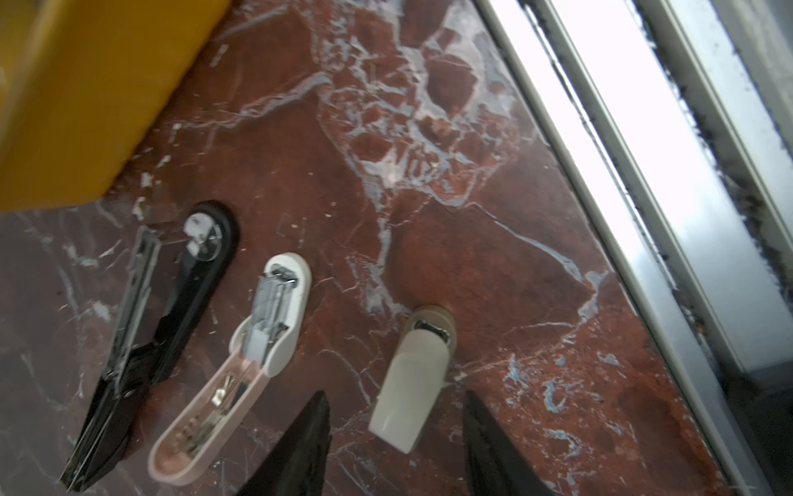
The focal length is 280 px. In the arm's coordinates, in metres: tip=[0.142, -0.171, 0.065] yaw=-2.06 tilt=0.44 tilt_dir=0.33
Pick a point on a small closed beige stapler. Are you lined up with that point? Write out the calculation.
Small closed beige stapler: pixel (411, 378)
Spot straight below the gripper: (408, 373)
Offset right in the picture ≈ 0.001 m
Offset up in the picture ≈ -0.002 m
Picture right, in the arm's axes = (cos(yaw), sin(yaw)) = (cos(-2.06), sin(-2.06)) = (-0.470, -0.883)
Picture up, in the arm's axes = (-sin(yaw), cos(yaw)) = (0.883, -0.470)
Move = offset right · picture right + offset up · picture up = 0.001 · (-0.470, -0.883) + (-0.002) · (0.883, -0.470) = (-0.002, 0.000) m
Goal = tip + move = (0.142, -0.171) + (-0.002, 0.000) = (0.140, -0.171) m
Distance to move = √((-0.002)² + 0.000²) = 0.002 m
Lined up (within 0.02 m)? 0.002 < 0.02, so yes
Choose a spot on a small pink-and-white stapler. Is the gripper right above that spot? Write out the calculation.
Small pink-and-white stapler: pixel (257, 343)
Spot straight below the gripper: (408, 373)
Offset right in the picture ≈ -0.095 m
Offset up in the picture ≈ -0.012 m, ignoring height (the point only appears above the landing spot because of the viewpoint)
Picture right, in the arm's axes = (cos(yaw), sin(yaw)) = (cos(-2.06), sin(-2.06)) = (-0.470, -0.883)
Picture up, in the arm's axes = (-sin(yaw), cos(yaw)) = (0.883, -0.470)
Move = offset right · picture right + offset up · picture up = -0.095 · (-0.470, -0.883) + (-0.012) · (0.883, -0.470) = (0.034, 0.090) m
Goal = tip + move = (0.142, -0.171) + (0.034, 0.090) = (0.176, -0.081) m
Distance to move = √(0.034² + 0.090²) = 0.096 m
Lined up (within 0.02 m)? 0.096 ≥ 0.02, so no
